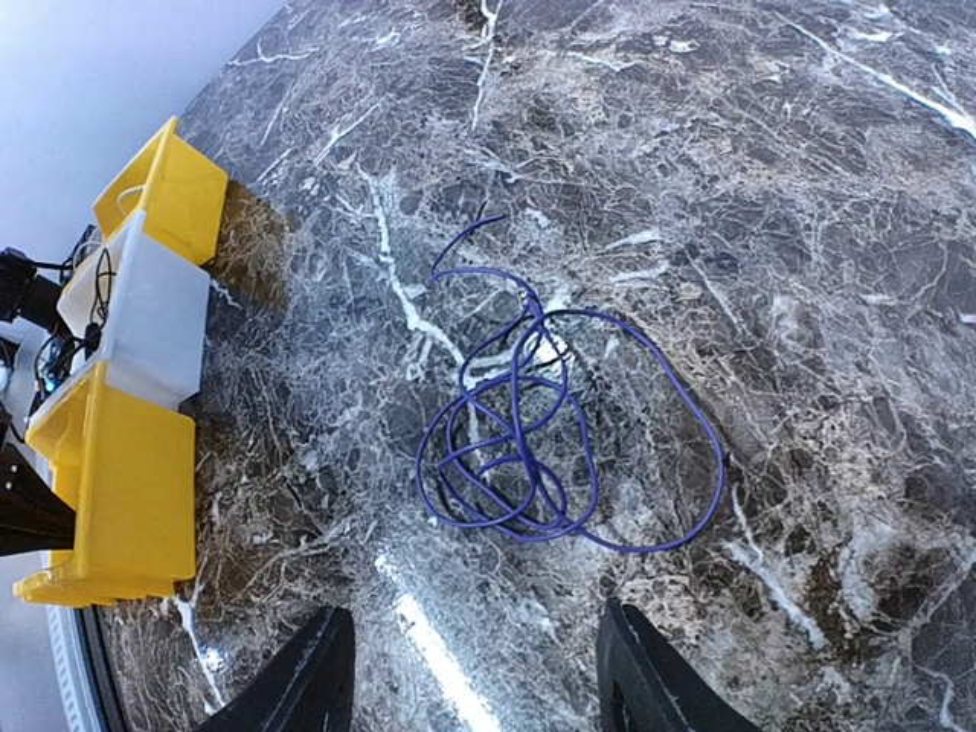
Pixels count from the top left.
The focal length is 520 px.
To withdraw sideways from the yellow bin seen at <171, 182>, should the gripper move to the left or to the right?
right
In this photo, would you say the white bin seen at <150, 346> is down or up from the yellow bin seen at <171, 182>?
down
is the white bin seen at <150, 346> on the right or left of the robot hand in this shot?
left
